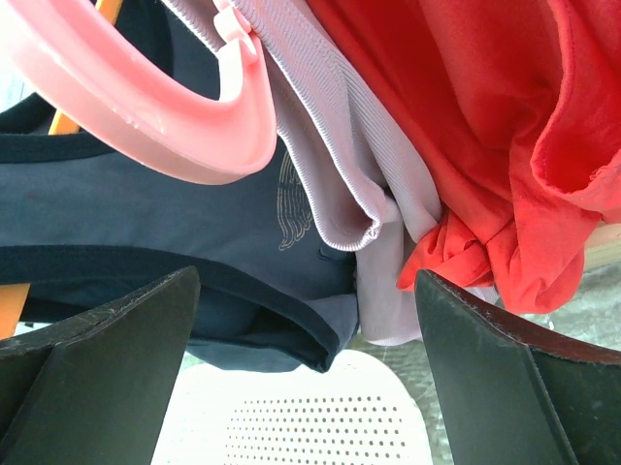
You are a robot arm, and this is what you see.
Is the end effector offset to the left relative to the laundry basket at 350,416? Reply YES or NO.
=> YES.
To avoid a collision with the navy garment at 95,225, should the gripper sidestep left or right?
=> Right.
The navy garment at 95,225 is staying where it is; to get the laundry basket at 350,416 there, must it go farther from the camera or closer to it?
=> Closer.
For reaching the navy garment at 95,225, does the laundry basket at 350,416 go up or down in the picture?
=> Up.
